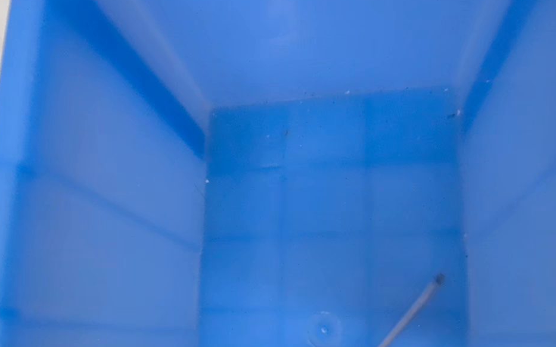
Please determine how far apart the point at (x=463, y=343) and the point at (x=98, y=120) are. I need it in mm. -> Estimated: 167 millimetres.
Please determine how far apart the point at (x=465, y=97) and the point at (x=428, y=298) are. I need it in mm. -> Estimated: 88 millimetres.
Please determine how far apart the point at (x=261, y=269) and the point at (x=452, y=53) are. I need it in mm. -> Estimated: 124 millimetres.
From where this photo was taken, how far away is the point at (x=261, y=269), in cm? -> I'd estimate 19.3 centimetres.
